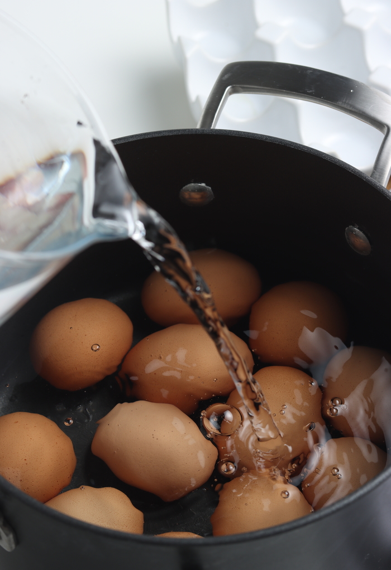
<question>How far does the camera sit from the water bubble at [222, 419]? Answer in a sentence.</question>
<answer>The distance between the camera and the water bubble at [222, 419] comes out to 0.38m.</answer>
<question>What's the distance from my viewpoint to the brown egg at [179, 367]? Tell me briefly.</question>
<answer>The brown egg at [179, 367] sits 0.38m from the camera.</answer>
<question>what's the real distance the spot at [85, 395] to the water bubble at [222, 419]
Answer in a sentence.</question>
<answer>distance from the spot at [85, 395] to the water bubble at [222, 419] is roughly 0.07m</answer>
